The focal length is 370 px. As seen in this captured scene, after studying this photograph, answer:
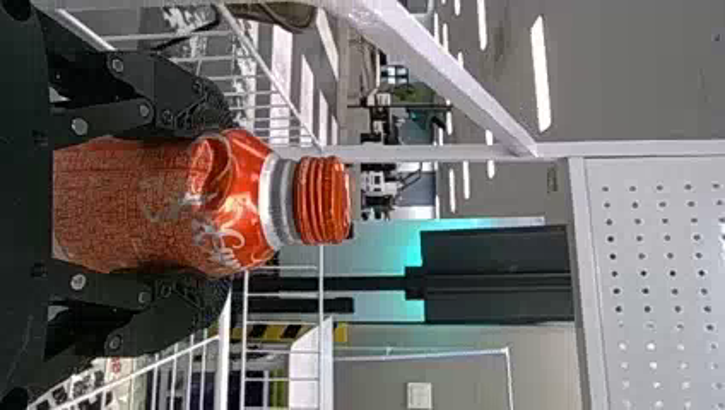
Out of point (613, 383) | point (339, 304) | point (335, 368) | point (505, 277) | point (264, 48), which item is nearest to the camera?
point (613, 383)

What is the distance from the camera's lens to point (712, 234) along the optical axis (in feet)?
1.101

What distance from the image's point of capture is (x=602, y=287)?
0.336 metres

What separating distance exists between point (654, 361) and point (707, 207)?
0.150 meters

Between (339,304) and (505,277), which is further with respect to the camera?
(339,304)

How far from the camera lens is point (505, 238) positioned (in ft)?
4.149

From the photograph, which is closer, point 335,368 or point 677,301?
point 677,301

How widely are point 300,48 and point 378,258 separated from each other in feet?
9.408

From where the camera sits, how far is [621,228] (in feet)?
1.124

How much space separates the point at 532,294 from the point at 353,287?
1.943 feet

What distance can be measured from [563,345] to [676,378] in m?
1.792

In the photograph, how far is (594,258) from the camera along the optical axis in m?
0.341

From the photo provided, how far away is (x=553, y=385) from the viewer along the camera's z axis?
1.823 meters

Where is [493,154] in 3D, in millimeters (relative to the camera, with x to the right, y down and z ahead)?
(128, -48, 361)

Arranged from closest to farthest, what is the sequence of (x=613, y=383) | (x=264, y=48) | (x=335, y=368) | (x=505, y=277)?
(x=613, y=383) < (x=505, y=277) < (x=335, y=368) < (x=264, y=48)

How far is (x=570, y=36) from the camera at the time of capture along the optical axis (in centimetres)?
342.3

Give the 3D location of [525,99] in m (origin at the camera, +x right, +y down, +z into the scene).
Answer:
(2.007, -1.278, 4.538)

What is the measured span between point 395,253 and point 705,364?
68.08 inches

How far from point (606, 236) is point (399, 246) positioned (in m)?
1.717

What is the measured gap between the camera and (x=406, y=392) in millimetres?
1853

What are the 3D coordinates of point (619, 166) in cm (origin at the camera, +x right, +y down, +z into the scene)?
(24.7, -3.6, 35.3)

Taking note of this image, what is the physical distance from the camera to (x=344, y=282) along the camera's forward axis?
123.1 centimetres

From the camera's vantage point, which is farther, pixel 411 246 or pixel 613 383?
pixel 411 246
